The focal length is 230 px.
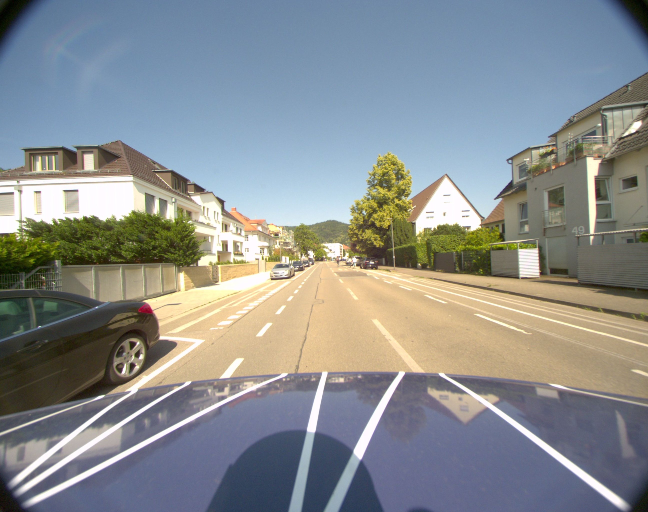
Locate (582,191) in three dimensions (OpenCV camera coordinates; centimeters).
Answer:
(1344, -352, 1187)

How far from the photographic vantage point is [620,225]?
11547 mm

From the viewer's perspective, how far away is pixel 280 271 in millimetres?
19095

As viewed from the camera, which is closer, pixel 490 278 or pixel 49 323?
pixel 49 323

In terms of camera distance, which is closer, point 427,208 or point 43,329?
point 43,329

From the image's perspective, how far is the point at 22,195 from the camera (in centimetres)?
1650

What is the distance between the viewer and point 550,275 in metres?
13.9

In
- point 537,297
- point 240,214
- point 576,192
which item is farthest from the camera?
point 240,214

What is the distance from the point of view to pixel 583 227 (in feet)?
39.1

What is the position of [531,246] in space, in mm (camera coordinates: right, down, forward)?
(13446, -757, 14870)

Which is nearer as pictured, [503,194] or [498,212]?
[503,194]

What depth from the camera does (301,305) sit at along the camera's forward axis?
8350 millimetres

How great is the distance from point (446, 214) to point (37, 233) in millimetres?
45836

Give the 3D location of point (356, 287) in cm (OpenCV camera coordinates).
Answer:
(180, 168, 1319)

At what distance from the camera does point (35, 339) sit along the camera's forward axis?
7.58 feet

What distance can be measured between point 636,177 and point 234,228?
125 feet

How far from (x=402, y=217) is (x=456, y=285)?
80.4 ft

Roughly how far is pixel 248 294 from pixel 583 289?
1481 cm

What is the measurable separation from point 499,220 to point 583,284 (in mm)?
25700

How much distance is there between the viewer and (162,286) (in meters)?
11.3

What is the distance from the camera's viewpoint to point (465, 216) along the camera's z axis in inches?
1550

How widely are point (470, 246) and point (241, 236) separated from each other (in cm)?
2894

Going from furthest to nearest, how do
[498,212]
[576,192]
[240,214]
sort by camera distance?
[240,214]
[498,212]
[576,192]
